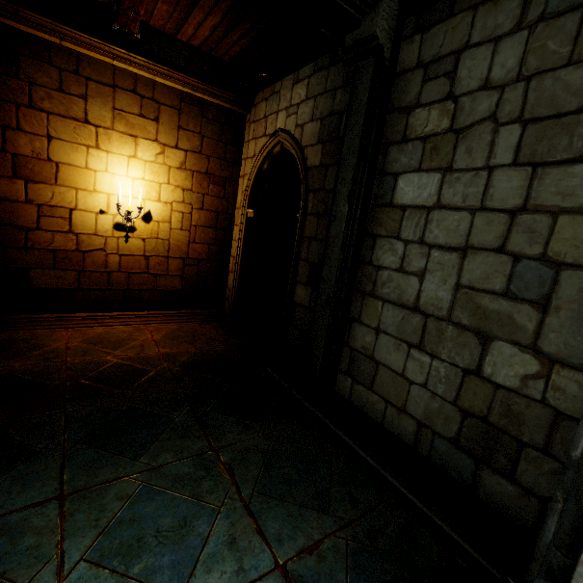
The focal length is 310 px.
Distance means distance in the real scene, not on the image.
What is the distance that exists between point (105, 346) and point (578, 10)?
6.57 m

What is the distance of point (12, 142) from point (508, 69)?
21.2 feet

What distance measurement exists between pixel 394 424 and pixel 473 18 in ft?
13.6

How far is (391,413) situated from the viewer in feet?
11.7

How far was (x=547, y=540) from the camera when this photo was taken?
4.75 feet

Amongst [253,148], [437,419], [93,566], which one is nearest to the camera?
[93,566]

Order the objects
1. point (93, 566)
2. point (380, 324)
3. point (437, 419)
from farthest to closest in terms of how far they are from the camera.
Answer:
point (380, 324)
point (437, 419)
point (93, 566)

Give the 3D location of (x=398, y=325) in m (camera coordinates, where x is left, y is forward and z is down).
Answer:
(-1.21, 3.49, 0.38)

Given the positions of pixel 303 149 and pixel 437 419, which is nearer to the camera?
pixel 437 419

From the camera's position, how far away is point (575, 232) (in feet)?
7.38

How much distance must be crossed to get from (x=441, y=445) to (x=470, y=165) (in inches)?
107

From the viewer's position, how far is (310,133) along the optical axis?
4.74m

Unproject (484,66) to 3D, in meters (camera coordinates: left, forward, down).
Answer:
(-1.75, 2.75, -2.05)

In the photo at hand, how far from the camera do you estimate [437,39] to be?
122 inches

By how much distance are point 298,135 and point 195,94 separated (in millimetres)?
2474

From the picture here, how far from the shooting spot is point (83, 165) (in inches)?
205

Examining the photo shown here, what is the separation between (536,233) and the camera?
2.44 metres

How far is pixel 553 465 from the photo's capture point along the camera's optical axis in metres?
2.36

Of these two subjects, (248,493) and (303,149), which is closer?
(248,493)

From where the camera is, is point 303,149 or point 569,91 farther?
point 303,149

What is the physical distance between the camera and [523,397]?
8.30ft

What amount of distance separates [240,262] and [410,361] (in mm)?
4370

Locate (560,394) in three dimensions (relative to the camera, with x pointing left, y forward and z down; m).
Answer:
(-2.03, 2.34, 0.78)
